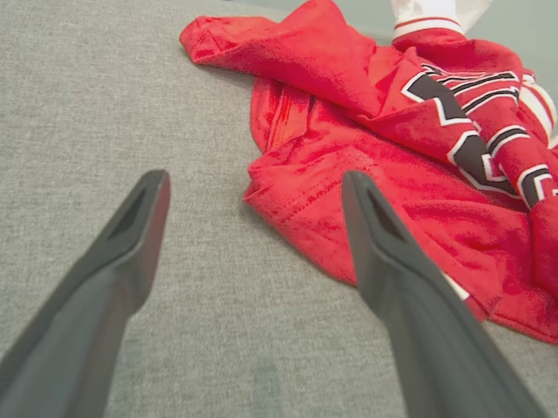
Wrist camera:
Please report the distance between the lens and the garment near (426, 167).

Close to 0.245 metres.

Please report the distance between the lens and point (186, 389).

Close to 0.143 metres.

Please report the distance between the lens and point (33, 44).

Close to 0.227 metres.

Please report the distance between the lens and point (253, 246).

Close to 0.184 metres.

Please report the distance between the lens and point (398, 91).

Close to 0.251 metres.

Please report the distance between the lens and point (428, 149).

Close to 0.244 metres.

